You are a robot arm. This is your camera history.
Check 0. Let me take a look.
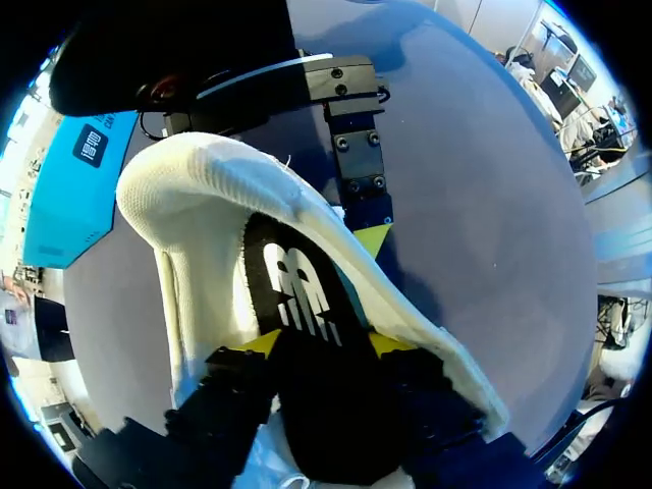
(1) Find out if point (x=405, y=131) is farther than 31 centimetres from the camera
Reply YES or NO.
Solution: NO
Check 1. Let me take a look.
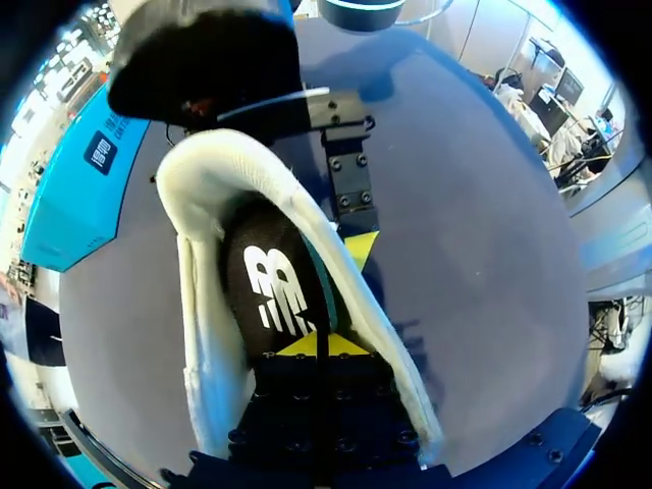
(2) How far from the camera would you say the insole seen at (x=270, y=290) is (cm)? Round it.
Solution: 10
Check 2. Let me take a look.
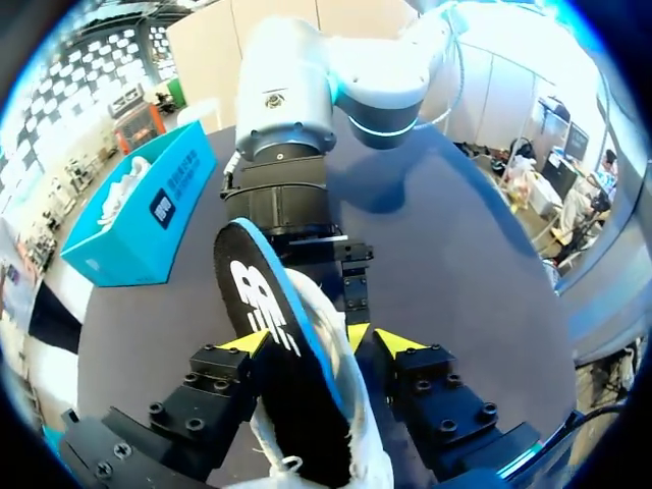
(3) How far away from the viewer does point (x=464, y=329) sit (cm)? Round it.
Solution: 20
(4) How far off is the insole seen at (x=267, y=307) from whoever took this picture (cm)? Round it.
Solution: 11
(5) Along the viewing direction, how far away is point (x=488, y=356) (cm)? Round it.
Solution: 18
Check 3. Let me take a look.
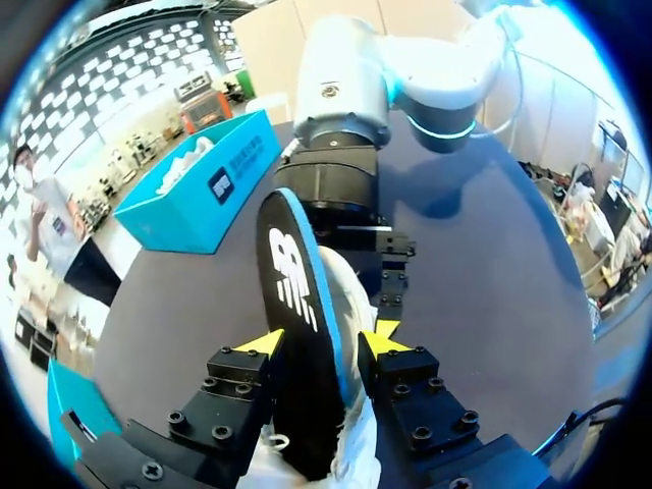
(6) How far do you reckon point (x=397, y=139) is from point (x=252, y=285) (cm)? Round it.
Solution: 48
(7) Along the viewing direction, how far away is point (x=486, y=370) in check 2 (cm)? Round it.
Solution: 17
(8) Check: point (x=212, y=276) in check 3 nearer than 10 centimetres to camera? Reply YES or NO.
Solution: NO
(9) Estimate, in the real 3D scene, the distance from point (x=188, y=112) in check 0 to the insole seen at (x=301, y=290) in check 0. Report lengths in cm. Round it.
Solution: 10
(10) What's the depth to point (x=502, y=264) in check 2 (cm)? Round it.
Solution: 24
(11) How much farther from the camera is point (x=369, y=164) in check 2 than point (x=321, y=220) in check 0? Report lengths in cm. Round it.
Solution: 33
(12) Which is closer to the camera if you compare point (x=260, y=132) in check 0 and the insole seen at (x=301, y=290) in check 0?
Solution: insole seen at (x=301, y=290) in check 0
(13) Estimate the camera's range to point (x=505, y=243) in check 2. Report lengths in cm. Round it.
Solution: 26
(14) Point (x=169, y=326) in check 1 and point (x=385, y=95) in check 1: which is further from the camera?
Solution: point (x=385, y=95) in check 1
